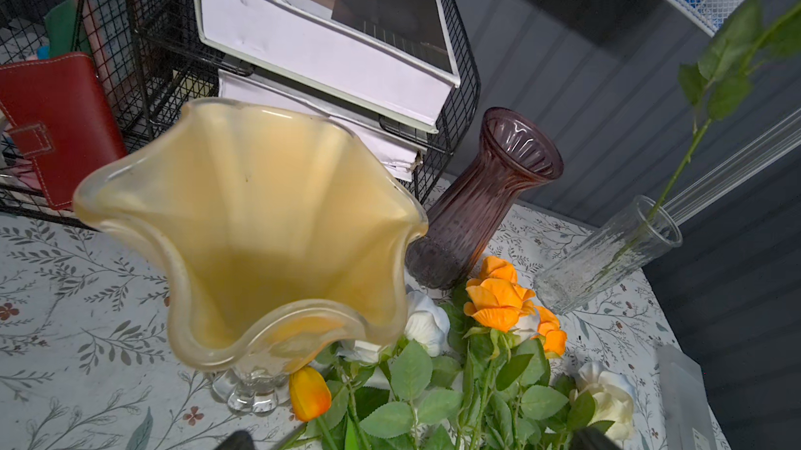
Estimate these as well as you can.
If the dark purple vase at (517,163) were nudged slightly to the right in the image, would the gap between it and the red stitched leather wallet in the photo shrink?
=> no
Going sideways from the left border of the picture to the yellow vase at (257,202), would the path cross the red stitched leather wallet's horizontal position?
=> yes
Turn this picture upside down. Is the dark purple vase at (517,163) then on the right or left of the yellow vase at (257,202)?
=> left
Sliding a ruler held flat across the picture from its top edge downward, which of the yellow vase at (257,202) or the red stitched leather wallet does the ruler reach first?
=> the red stitched leather wallet
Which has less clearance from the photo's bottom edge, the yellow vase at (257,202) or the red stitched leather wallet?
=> the yellow vase
